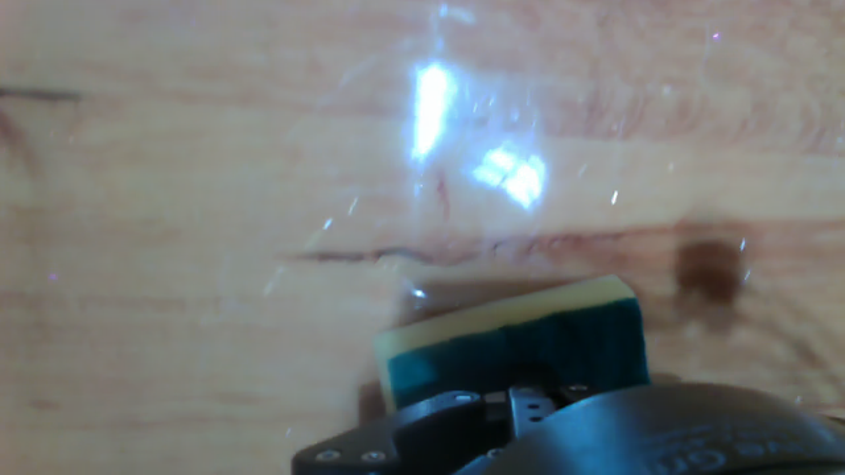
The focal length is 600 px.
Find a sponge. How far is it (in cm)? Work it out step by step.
Location: (556, 335)
Opposite edges: (380, 374), (641, 327)
Size in pixels = √((641 − 380)² + (374 − 327)²) = 265 px
Physical size ≈ 9.0 cm
Depth = focal length × physical size / size in pixels = 600 × 9.0 / 265 = 20.4 cm
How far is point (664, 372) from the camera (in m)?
0.247
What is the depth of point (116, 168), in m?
0.247
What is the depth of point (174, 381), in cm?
25.2
